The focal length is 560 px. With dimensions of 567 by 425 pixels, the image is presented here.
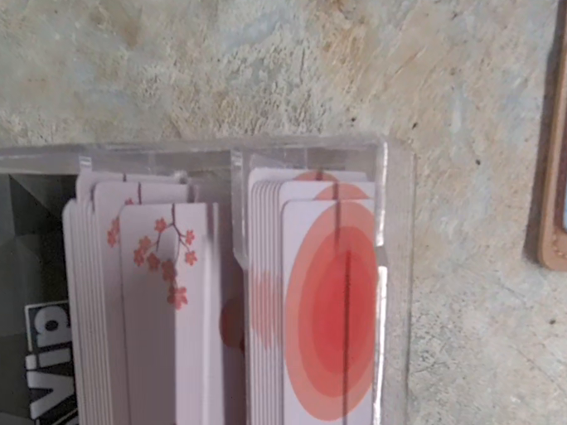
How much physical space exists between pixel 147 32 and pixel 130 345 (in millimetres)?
93

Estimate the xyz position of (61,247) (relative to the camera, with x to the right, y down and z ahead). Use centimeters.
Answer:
(-5.2, 0.8, 12.5)

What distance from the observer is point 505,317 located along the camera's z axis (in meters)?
0.178

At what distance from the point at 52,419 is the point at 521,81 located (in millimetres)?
154

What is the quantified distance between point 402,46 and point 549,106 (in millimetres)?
44

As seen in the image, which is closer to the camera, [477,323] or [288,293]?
[288,293]

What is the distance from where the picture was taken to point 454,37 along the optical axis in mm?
176

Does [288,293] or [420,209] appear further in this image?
[420,209]

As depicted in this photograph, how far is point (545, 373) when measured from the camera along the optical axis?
0.589ft

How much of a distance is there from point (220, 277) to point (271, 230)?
15 mm

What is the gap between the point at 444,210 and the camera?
0.177 meters

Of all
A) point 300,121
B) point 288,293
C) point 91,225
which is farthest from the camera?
point 300,121

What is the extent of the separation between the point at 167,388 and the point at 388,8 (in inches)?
4.62

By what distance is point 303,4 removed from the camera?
0.174m

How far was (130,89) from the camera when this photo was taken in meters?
0.172

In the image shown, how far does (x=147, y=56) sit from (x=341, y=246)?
0.079 metres

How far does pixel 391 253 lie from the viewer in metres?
0.173

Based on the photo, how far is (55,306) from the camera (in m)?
0.123

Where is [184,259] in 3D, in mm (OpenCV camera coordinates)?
(-23, 11, 124)

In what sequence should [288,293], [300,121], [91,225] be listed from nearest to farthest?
[91,225]
[288,293]
[300,121]

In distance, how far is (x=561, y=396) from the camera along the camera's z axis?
18.0 cm

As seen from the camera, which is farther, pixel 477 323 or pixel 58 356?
pixel 477 323

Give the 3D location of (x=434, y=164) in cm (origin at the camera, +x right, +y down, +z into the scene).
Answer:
(4.3, -1.1, 17.7)
